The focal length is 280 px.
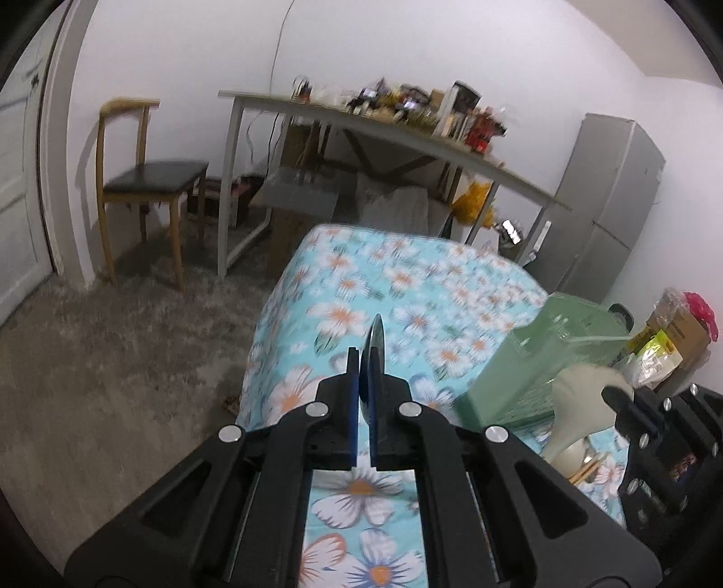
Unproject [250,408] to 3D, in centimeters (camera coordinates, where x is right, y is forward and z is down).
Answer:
(-13.0, 28.1, 13.9)

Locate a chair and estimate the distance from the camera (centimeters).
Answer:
(148, 181), 68.5 centimeters

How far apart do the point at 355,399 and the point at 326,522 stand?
13.6cm

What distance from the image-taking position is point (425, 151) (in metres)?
0.748

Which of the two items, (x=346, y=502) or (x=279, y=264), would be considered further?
(x=279, y=264)

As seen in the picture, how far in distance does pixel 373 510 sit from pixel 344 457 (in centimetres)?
14.6

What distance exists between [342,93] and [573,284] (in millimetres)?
2012

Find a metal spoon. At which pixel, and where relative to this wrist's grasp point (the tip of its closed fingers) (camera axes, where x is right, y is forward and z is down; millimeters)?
(375, 340), offset (6, -1, -10)

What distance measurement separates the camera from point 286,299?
13.84 inches

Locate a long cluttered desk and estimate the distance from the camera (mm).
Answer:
(384, 131), 719 mm

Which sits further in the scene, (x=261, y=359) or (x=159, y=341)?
(x=159, y=341)

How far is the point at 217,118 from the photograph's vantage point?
4.223 ft

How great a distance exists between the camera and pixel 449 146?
70.3 centimetres

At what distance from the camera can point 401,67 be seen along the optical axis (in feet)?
5.021

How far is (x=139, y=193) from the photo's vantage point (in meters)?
0.641

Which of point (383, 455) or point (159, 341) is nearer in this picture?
point (383, 455)

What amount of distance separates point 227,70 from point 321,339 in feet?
5.761

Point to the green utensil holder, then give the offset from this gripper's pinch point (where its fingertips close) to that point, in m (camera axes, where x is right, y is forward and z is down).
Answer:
(538, 362), offset (0.135, 0.048, 0.023)

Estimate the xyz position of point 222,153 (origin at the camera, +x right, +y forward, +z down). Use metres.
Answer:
(-0.939, 1.519, -0.891)

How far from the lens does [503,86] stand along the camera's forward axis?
150.3 cm

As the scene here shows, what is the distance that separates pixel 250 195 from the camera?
1481 mm

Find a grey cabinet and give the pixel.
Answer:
(606, 204)
